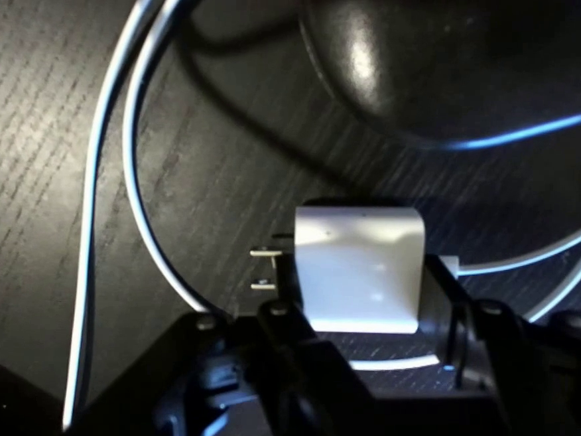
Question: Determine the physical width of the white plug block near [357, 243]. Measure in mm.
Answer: About 41 millimetres

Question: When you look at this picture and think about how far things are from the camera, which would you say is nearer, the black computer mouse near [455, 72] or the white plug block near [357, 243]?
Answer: The black computer mouse

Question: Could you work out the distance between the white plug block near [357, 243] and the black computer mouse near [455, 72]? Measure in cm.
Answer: About 5.7 centimetres

